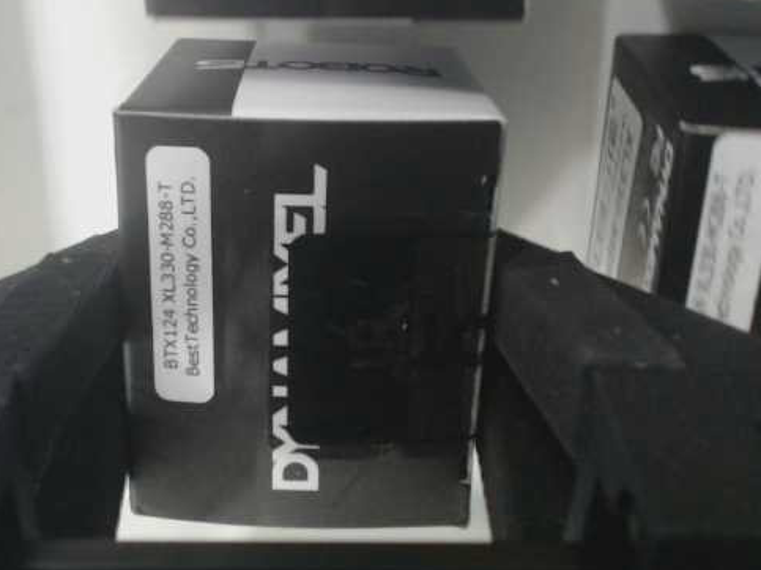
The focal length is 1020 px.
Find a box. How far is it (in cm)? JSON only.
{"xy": [309, 185], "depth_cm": 12.0}
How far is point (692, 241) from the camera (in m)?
0.133
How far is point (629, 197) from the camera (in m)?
0.156
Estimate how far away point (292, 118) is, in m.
0.116
